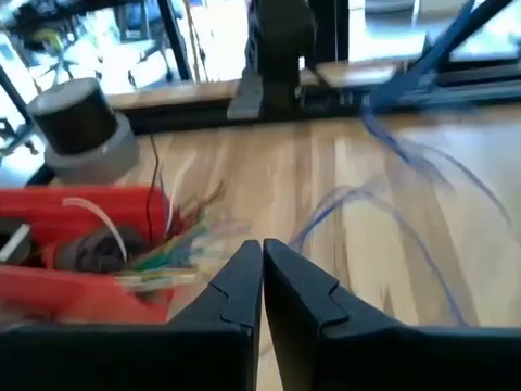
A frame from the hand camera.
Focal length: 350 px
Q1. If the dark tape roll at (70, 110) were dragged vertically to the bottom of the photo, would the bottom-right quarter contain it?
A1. No

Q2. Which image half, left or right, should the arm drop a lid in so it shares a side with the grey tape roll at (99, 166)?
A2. Left

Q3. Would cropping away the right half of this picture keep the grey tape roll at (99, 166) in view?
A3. Yes

